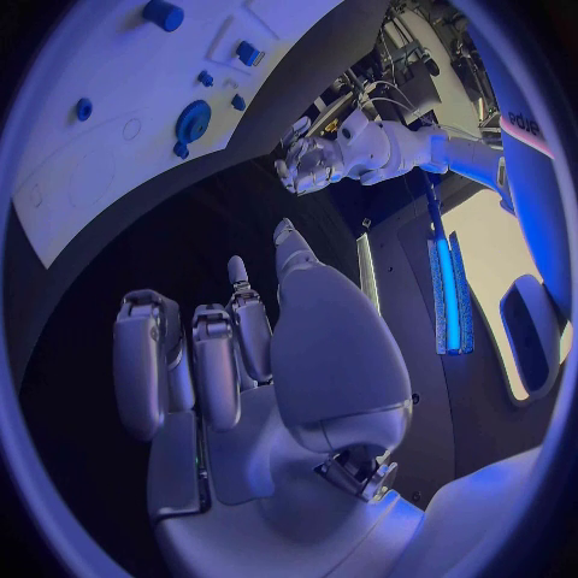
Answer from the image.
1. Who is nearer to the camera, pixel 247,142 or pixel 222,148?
pixel 222,148
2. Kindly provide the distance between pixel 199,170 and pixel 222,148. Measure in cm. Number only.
6.9
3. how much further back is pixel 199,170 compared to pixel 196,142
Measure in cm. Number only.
9.4
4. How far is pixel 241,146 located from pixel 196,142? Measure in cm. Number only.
22.2
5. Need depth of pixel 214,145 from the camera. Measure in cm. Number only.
28.5
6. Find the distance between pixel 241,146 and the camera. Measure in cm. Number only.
40.7
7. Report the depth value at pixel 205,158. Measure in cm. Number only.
30.3
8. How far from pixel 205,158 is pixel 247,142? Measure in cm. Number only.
18.0
